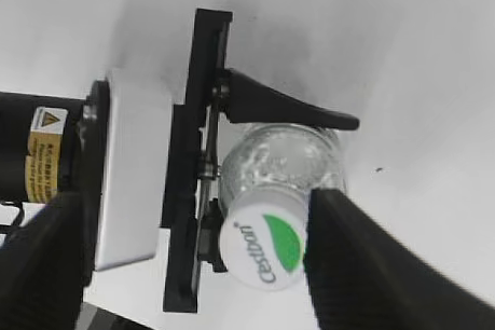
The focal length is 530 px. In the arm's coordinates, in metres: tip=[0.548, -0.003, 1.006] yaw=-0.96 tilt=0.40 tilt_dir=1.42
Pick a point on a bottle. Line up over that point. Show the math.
Bottle: pixel (280, 164)
Where the gripper would land: (274, 131)
Error right in the picture: about 0.005 m
Error up in the picture: about -0.012 m
Picture right, in the arm's axes = (cos(yaw), sin(yaw)) = (cos(-0.96), sin(-0.96)) = (0.574, -0.819)
Picture up, in the arm's axes = (-sin(yaw), cos(yaw)) = (0.819, 0.574)
Move = error right * picture right + error up * picture up = 0.005 * (0.574, -0.819) + (-0.012) * (0.819, 0.574) = (-0.007, -0.011) m
New position = tip + move = (0.548, -0.003) + (-0.007, -0.011) = (0.541, -0.014) m
Distance to move = sqrt((-0.007)^2 + (-0.011)^2) = 0.013 m
Lined up before the move (within 0.02 m)? 0.013 < 0.02, so yes
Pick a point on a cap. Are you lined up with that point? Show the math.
Cap: pixel (265, 250)
Where the gripper would land: (274, 131)
Error right in the picture: about 0.007 m
Error up in the picture: about -0.026 m
Picture right, in the arm's axes = (cos(yaw), sin(yaw)) = (cos(-0.96), sin(-0.96)) = (0.574, -0.819)
Picture up, in the arm's axes = (-sin(yaw), cos(yaw)) = (0.819, 0.574)
Move = error right * picture right + error up * picture up = 0.007 * (0.574, -0.819) + (-0.026) * (0.819, 0.574) = (-0.017, -0.021) m
New position = tip + move = (0.548, -0.003) + (-0.017, -0.021) = (0.531, -0.024) m
Distance to move = sqrt((-0.017)^2 + (-0.021)^2) = 0.027 m
Lined up (within 0.02 m)? 0.027 >= 0.02, so no
